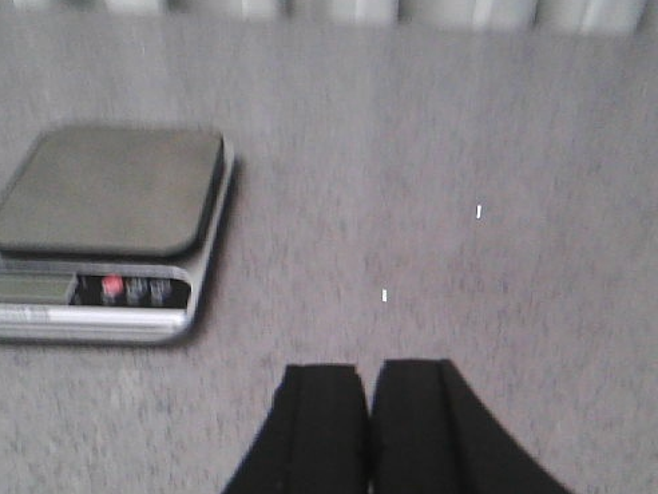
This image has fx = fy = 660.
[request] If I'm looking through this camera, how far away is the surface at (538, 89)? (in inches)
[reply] 25.4
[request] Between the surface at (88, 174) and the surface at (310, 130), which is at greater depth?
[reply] surface at (310, 130)
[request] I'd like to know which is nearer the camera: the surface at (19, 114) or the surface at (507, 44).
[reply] surface at (19, 114)
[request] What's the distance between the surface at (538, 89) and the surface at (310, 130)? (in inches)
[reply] 9.4
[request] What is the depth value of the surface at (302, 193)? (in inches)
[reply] 20.4
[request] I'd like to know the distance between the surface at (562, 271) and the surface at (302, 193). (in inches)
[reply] 8.0
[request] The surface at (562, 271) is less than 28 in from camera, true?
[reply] Yes
